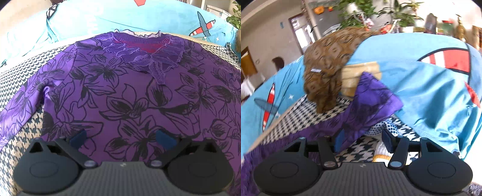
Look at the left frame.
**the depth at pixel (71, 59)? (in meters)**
0.23 meters

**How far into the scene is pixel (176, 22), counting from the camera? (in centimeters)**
31 centimeters

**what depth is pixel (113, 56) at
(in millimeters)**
247 millimeters

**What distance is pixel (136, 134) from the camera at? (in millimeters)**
152 millimeters

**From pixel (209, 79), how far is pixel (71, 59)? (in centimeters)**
34 centimeters

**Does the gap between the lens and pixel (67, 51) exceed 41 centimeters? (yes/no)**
no

